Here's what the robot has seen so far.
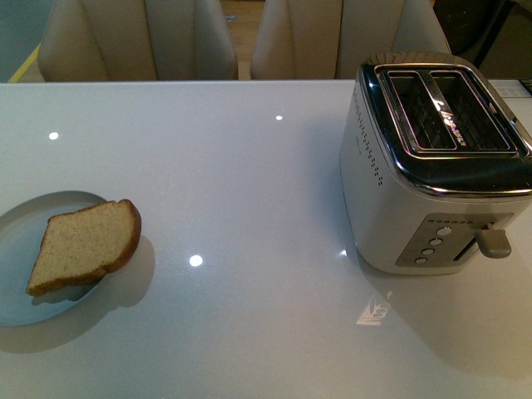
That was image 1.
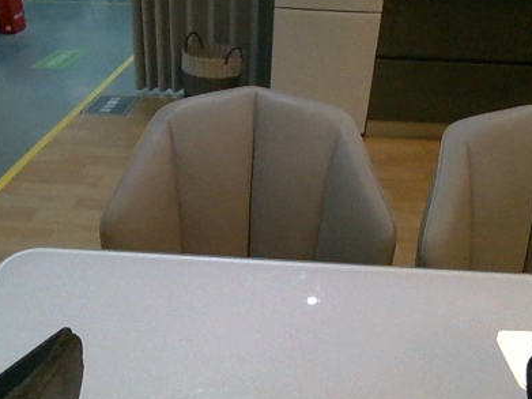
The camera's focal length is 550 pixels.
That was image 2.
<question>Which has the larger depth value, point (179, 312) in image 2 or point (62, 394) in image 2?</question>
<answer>point (179, 312) in image 2</answer>
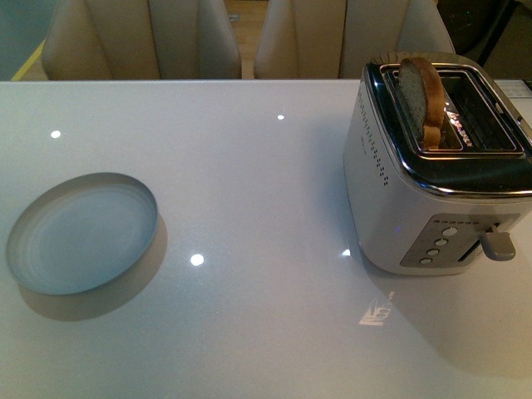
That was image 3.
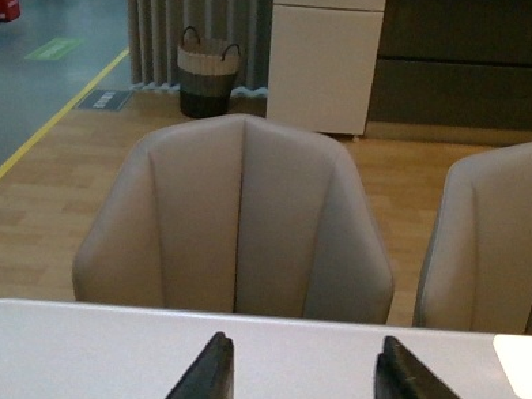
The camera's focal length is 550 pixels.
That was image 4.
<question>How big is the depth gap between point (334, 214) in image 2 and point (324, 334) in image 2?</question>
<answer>26.3 centimetres</answer>
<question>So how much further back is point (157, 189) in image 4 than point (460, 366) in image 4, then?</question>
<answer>19.1 centimetres</answer>
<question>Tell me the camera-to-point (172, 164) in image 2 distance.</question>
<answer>92.2 centimetres</answer>
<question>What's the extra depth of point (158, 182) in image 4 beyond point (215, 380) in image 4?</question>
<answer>76.6 centimetres</answer>
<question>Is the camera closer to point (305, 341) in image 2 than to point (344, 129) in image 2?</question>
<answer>yes</answer>
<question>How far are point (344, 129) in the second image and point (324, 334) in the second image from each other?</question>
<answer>39.6 centimetres</answer>
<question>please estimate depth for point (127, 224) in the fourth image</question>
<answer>81.5 centimetres</answer>
